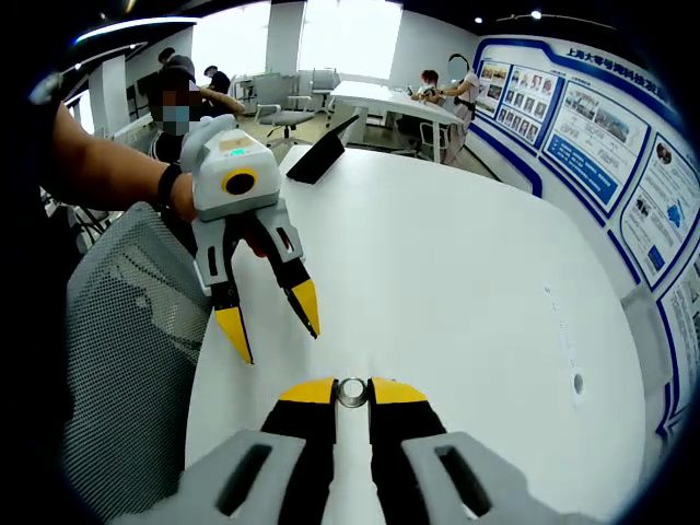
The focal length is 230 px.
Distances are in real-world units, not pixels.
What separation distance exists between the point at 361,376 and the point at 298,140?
2.717 metres

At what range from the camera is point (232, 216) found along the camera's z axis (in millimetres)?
181

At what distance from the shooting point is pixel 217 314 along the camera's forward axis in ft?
0.514

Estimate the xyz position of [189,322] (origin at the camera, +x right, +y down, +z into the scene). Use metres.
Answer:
(-0.209, 0.066, 0.236)

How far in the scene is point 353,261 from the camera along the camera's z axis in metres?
0.335

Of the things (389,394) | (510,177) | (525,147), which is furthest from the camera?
(510,177)

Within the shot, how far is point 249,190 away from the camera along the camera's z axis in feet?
0.530

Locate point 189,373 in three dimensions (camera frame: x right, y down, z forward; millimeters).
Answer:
(-206, 129, 215)

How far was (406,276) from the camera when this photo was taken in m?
0.331

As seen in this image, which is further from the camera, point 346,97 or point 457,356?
point 346,97

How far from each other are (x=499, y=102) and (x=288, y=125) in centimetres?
301.1

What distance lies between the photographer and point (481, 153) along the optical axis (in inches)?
113.16

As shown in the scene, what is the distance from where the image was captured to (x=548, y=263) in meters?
0.419

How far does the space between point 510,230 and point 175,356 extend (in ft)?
2.244

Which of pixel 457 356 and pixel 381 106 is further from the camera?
pixel 381 106

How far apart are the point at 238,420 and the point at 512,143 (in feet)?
11.392

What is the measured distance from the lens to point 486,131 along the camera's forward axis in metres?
2.679
